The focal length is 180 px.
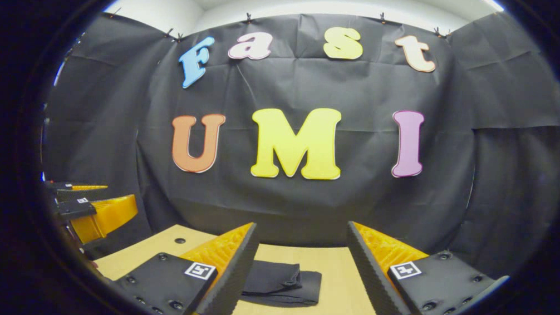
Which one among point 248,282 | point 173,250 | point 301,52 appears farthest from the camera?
point 301,52

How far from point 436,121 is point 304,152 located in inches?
25.17

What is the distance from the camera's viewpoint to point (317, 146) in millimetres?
692

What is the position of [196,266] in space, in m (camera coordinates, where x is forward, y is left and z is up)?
(0.073, 0.048, -0.067)

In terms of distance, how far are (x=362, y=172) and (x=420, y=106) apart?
0.44 metres

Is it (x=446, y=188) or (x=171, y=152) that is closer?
(x=446, y=188)

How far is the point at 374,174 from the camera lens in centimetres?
63.9

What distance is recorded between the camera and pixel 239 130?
769mm

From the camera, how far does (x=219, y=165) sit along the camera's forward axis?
0.79 metres

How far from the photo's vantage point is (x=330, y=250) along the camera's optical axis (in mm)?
626

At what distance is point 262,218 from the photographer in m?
0.75

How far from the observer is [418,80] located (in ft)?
1.88

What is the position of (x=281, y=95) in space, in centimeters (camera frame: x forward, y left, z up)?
(71.1, -0.3, 29.6)

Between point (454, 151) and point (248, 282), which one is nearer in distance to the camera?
point (248, 282)

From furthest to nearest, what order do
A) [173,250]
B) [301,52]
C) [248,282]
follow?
[301,52] → [173,250] → [248,282]

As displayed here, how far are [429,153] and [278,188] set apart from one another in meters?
0.69

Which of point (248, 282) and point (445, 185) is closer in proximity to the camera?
point (248, 282)

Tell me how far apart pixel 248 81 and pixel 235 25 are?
51.7 centimetres

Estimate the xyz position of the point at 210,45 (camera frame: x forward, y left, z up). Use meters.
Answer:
(0.803, 0.439, 0.738)

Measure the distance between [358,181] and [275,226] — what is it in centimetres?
41.8

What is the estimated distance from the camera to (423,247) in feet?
1.91

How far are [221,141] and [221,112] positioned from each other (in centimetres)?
15.8

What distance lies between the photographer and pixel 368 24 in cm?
61.3
